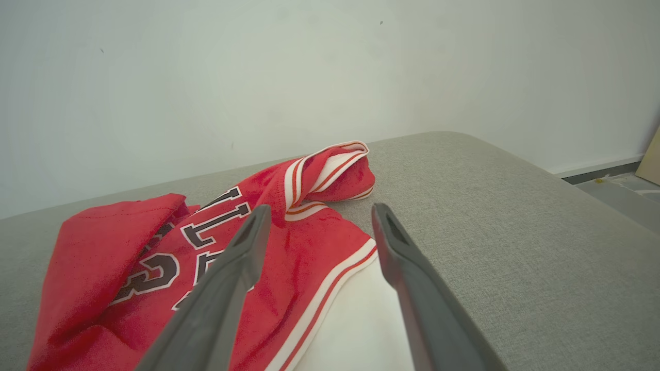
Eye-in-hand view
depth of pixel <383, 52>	54.2 centimetres
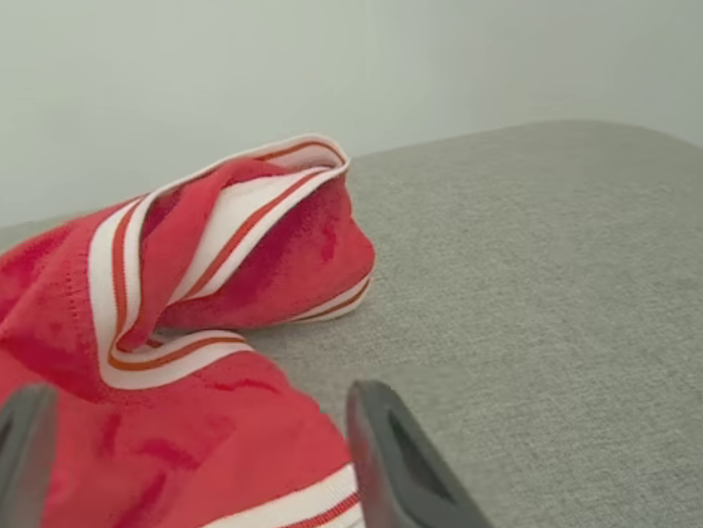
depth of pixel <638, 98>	69.1 centimetres
